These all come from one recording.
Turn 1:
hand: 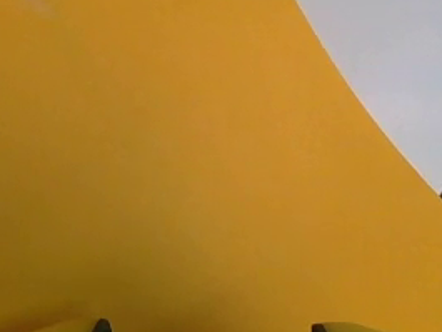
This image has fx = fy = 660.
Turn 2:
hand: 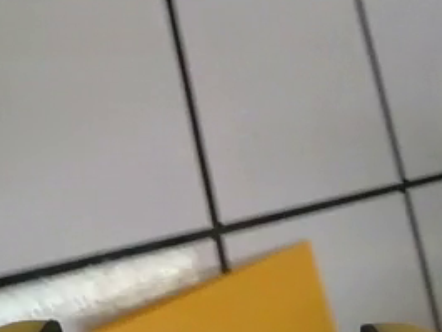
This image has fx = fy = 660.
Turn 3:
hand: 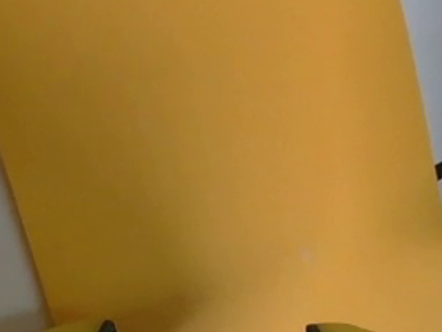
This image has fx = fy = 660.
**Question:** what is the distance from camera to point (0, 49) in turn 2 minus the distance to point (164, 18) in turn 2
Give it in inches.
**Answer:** -1.4 inches

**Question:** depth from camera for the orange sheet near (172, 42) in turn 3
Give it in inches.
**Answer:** 4.2 inches

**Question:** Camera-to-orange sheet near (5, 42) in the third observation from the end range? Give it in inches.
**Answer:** 3.7 inches

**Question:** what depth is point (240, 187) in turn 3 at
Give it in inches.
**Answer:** 4.6 inches

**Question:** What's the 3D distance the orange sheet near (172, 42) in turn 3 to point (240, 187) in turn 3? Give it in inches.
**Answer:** 1.1 inches

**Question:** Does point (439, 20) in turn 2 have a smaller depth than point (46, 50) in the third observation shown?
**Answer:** no

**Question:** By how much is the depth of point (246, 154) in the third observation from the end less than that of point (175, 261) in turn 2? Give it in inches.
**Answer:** 3.8 inches

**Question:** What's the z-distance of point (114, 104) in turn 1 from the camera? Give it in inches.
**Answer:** 4.0 inches

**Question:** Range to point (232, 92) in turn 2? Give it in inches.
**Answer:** 9.4 inches

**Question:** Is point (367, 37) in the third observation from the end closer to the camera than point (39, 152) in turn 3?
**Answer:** no

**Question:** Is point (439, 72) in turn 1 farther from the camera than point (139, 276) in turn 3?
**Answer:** yes

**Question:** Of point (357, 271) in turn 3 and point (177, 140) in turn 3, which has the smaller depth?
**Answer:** point (177, 140) in turn 3

